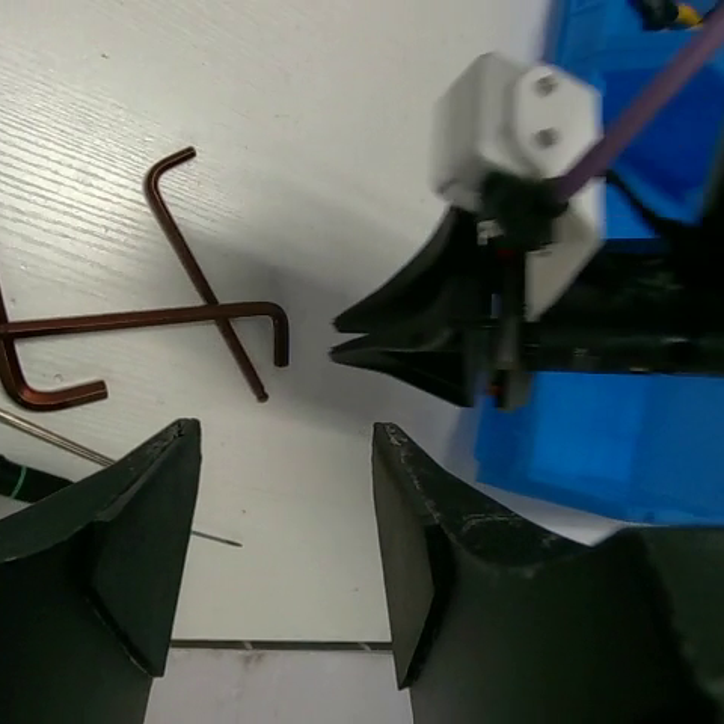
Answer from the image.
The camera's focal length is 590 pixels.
The gripper's remaining advance to be level with the brown hex key at [0, 331] is 10.5 cm.
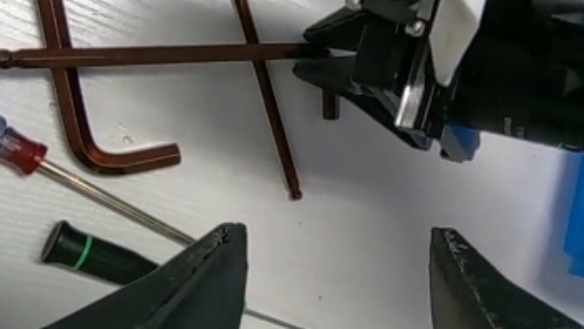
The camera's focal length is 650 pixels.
The gripper's remaining advance to be level with the hex key at [103, 162] is 10.1 cm.
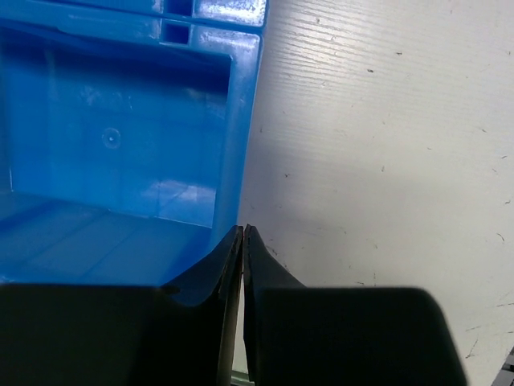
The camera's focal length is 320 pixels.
The gripper's remaining advance to be level with the blue bin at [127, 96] is 13.6 cm.
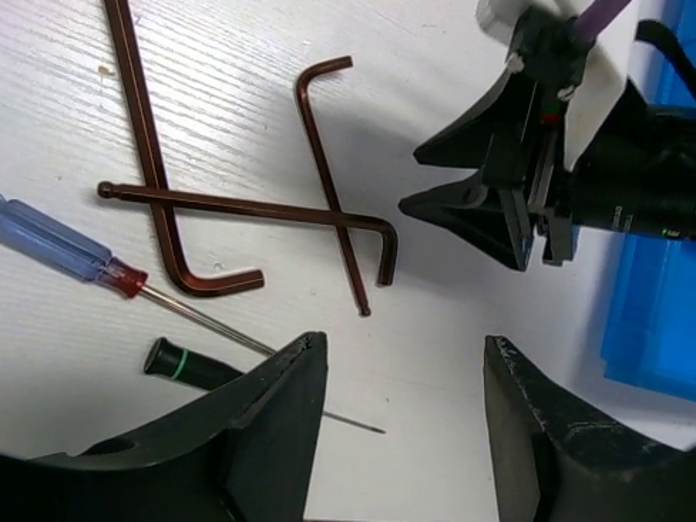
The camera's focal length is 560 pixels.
The gripper's remaining advance to be level with the blue-handled screwdriver at [14, 222] is 8.8 cm.
